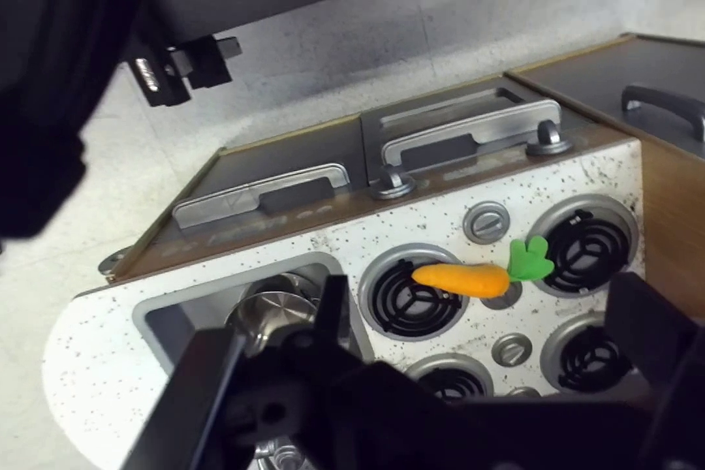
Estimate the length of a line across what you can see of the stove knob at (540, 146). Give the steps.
True size ≈ 4.0 cm
Endpoints: (529, 155), (558, 132)
Size in pixels = √((558 − 529)² + (155 − 132)²) = 37 px
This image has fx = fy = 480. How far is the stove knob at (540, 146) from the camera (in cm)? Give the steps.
Distance = focal length × true size / size in pixels = 480 × 4.0 / 37 = 51.9 cm
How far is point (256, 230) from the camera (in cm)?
59.1
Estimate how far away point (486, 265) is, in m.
0.571
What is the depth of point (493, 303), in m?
0.594
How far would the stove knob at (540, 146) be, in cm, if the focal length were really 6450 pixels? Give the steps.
Distance = focal length × true size / size in pixels = 6450 × 4.0 / 37 = 697.3 cm
